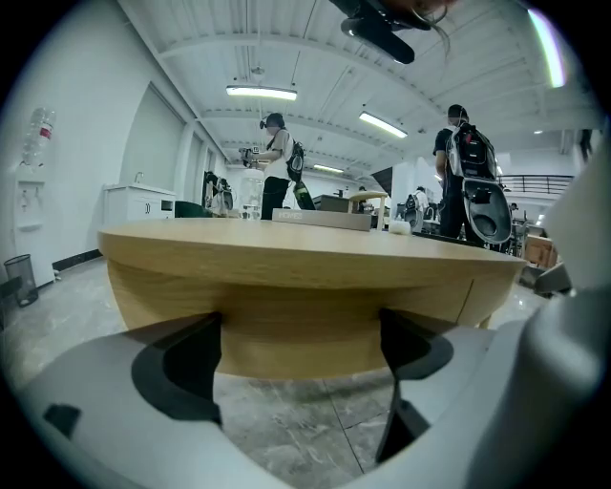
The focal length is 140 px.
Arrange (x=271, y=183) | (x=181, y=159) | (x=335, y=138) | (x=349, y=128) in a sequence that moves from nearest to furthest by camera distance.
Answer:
(x=271, y=183) < (x=181, y=159) < (x=349, y=128) < (x=335, y=138)

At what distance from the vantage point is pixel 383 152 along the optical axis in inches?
148.64

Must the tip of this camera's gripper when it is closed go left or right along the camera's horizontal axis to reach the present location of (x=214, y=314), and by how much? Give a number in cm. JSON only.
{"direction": "left", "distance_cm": 7.6}

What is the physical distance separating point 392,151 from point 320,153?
2.389 metres

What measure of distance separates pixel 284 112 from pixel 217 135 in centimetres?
223.9

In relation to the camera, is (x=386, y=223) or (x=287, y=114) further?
(x=386, y=223)

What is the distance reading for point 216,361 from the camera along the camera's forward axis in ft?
0.282

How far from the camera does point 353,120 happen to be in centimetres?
263.2

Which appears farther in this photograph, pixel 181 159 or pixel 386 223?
pixel 386 223

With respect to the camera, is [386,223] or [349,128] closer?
[349,128]

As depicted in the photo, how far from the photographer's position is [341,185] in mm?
5164

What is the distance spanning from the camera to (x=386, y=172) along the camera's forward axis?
482.2 cm

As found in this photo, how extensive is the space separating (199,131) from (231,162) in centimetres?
204.1

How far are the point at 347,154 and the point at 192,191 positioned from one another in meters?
4.903

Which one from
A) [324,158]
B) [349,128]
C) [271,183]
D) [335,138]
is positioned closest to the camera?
[271,183]

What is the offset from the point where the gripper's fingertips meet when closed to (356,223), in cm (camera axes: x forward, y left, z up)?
(21.7, -11.3, 10.3)

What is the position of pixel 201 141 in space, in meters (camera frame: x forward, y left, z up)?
(3.043, 2.892, 2.880)

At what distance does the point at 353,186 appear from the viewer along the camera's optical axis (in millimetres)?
5325

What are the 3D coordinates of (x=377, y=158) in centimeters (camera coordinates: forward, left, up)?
(420.9, -248.4, 294.2)

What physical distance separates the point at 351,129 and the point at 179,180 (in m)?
4.180

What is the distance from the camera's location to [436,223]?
8.511ft

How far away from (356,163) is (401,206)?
2.397 m

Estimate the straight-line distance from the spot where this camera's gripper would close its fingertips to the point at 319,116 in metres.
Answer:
3.917

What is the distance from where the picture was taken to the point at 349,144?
3.721 metres

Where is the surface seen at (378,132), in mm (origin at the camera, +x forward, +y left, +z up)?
(2877, -1861, 2828)

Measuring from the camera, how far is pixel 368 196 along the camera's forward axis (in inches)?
32.83
